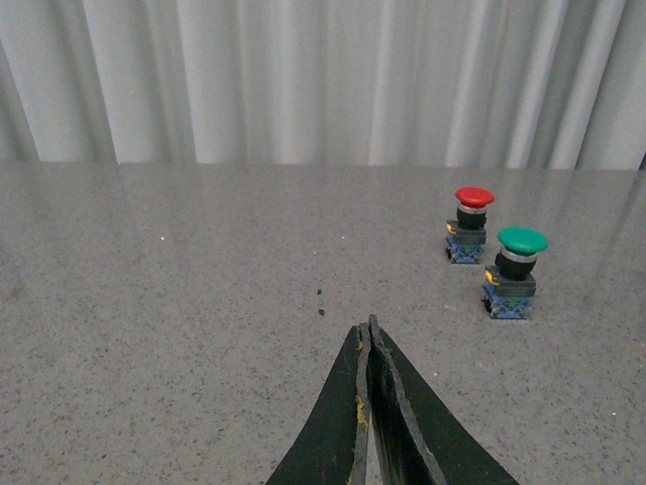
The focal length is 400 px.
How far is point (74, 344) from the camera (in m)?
0.321
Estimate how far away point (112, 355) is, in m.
0.310
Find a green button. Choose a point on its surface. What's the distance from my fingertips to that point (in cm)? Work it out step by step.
Where the fingertips would meet: pixel (358, 333), depth ≈ 10.2 cm
Green button: pixel (523, 241), depth ≈ 31.9 cm
Forward = object depth - fingertip depth = 31.9 - 10.2 = 21.7 cm
Right of the fingertips ≈ 15.1 cm
Down from the fingertips ≈ -2.6 cm
Total distance = √(forward² + right² + down²) = √(21.7² + 15.1² + (-2.6)²) = 26.6 cm
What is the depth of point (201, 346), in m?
0.320
